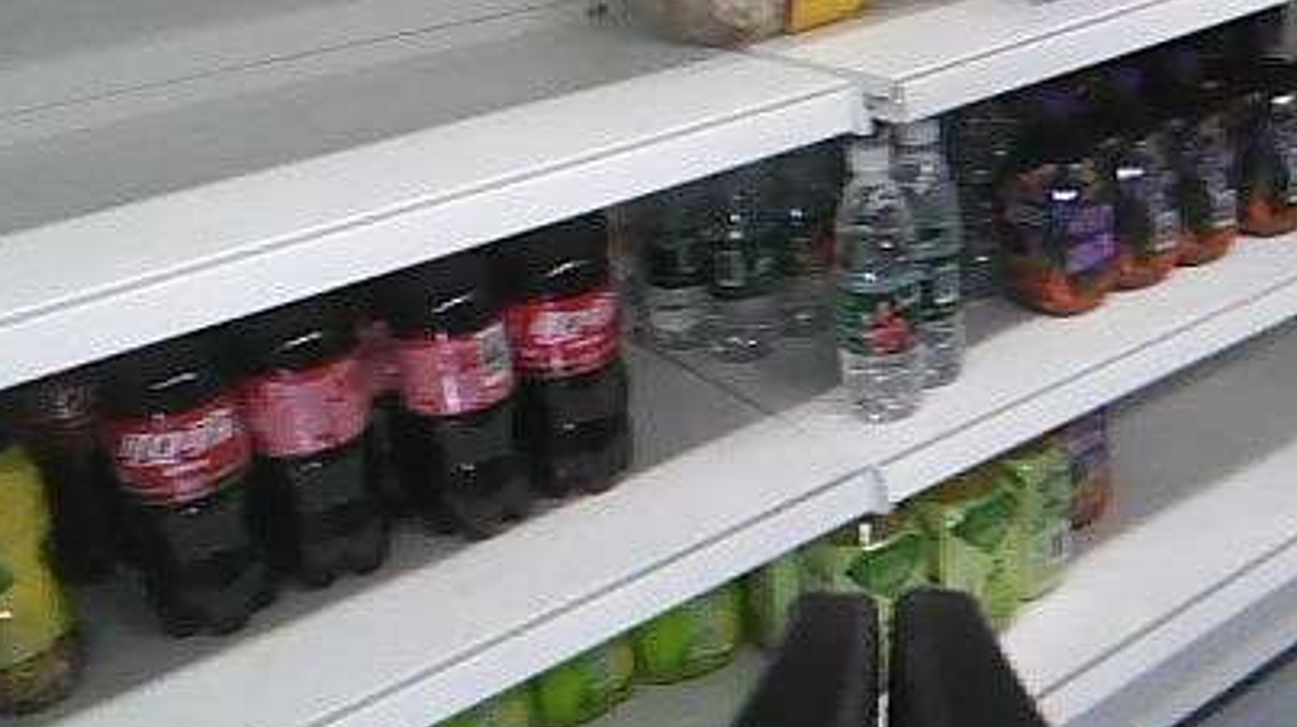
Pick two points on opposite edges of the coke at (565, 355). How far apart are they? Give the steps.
Real size ≈ 6.9 cm
Opposite edges: (517, 361), (616, 350)
Size in the image = √((616 − 517)² + (361 − 350)²) = 100 px
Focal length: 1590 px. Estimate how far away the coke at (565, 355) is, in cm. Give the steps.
Depth = focal length × real size / size in the image = 1590 × 6.9 / 100 = 109.7 cm
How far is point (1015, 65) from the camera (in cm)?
113.1
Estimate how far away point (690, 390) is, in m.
1.318
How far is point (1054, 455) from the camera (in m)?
1.381
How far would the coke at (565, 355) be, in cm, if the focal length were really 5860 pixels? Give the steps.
Depth = focal length × real size / size in the image = 5860 × 6.9 / 100 = 404.3 cm
